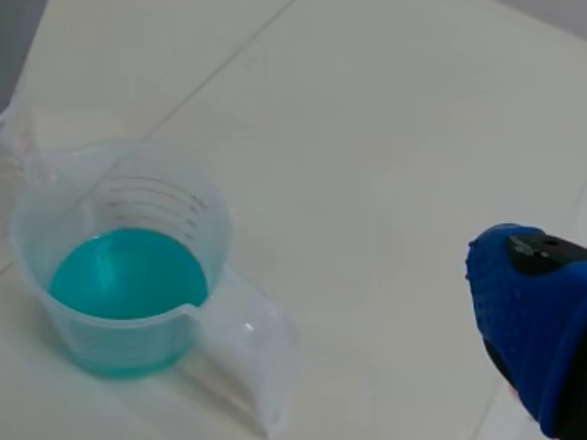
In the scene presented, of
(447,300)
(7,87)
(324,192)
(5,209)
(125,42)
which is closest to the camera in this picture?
(7,87)

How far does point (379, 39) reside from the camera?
0.516m

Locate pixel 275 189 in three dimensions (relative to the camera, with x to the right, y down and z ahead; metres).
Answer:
(-0.011, -0.019, 0.415)

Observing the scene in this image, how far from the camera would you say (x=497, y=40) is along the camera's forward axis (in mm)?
535

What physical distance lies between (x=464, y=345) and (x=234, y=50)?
26.7 cm

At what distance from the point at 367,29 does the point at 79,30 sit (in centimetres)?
22.1

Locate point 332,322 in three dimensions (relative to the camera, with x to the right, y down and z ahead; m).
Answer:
(0.022, 0.057, 0.366)

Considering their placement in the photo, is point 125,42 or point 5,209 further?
point 125,42

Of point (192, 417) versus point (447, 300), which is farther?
point (447, 300)

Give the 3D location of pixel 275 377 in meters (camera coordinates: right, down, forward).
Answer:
(-0.009, 0.077, 0.319)

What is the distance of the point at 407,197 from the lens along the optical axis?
42.8 cm

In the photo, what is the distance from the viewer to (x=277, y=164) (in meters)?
0.428

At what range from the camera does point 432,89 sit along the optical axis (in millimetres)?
491

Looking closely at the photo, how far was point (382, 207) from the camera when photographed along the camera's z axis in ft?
1.377

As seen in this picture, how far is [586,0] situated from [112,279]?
1.855 feet

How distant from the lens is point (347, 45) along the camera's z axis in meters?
0.505

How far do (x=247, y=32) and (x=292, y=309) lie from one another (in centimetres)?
23.6

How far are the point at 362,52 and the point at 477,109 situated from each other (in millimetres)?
96

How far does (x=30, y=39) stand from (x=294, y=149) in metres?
0.185

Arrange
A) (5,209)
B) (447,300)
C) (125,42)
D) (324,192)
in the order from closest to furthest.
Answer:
(5,209), (447,300), (324,192), (125,42)

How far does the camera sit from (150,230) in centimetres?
34.1

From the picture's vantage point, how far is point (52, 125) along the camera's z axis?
417mm

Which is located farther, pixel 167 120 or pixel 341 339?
pixel 167 120
